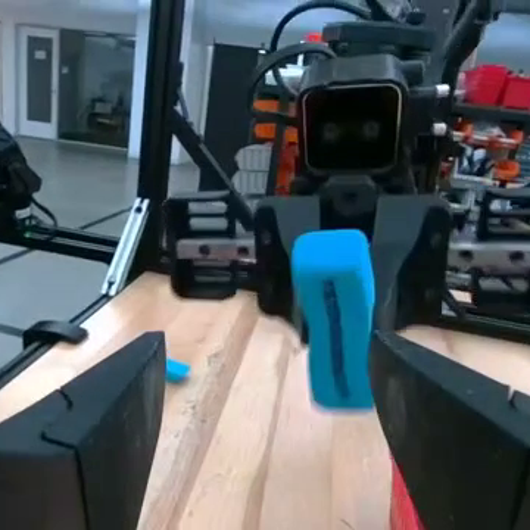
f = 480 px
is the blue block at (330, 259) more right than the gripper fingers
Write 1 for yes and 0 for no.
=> 1
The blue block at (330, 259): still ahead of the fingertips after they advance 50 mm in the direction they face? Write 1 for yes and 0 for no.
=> 0
